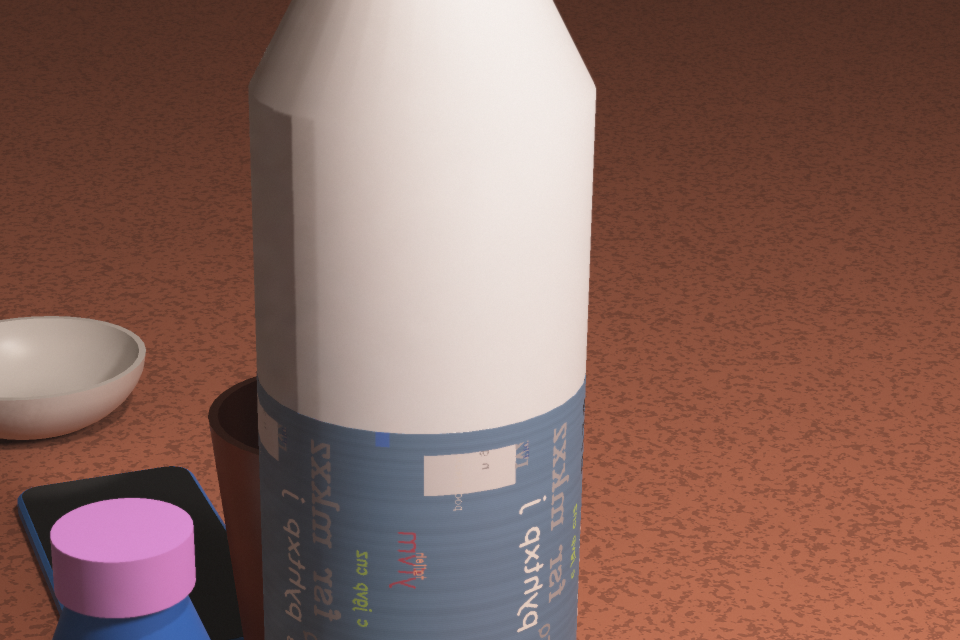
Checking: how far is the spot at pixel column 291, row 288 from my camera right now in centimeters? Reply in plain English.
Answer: Approximately 46 centimeters.
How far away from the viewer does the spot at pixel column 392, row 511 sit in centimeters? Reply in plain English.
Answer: The depth is 47 centimeters.
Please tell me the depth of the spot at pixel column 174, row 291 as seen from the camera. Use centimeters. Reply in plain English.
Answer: Looks like 101 centimeters.
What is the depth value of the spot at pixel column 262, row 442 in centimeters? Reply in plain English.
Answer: Around 50 centimeters.
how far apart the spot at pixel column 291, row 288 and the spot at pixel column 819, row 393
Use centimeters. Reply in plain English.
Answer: I get 48 centimeters.
